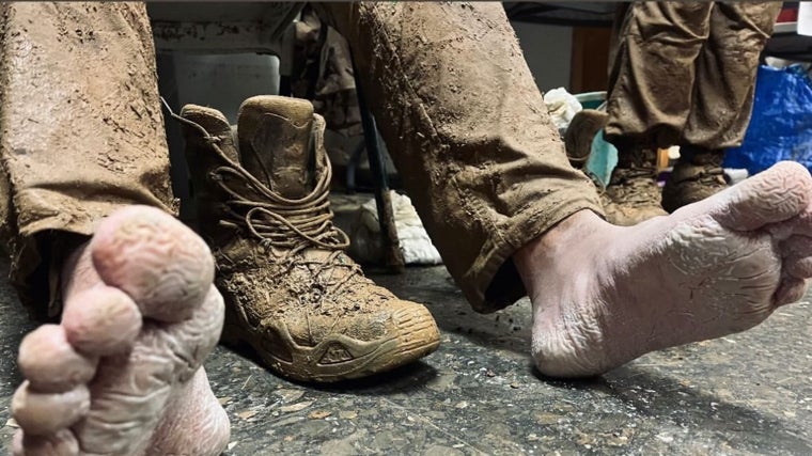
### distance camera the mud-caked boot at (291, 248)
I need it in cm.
94.1

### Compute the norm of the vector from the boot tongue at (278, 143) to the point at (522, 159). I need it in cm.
23.2

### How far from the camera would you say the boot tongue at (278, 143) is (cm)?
93.6

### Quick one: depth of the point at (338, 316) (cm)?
87.7

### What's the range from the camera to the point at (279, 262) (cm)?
93.1

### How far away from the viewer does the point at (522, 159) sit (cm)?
91.9

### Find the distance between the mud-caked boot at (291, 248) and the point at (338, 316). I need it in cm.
10.1

